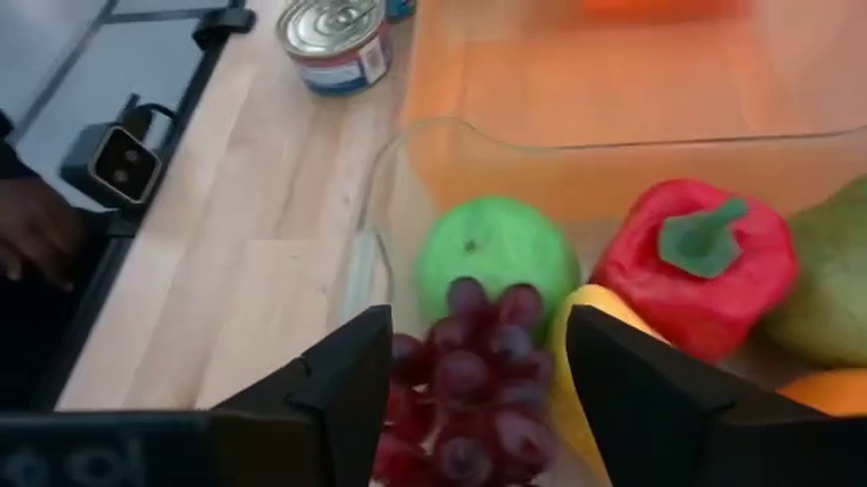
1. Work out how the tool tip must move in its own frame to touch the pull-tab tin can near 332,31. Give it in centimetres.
Left 8.8 cm / up 8.9 cm / forward 26.4 cm
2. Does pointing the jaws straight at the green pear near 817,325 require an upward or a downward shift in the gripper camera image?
Down
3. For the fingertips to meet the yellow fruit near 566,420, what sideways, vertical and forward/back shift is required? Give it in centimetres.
Right 4.0 cm / down 6.9 cm / forward 4.1 cm
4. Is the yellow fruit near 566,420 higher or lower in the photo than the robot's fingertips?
Lower
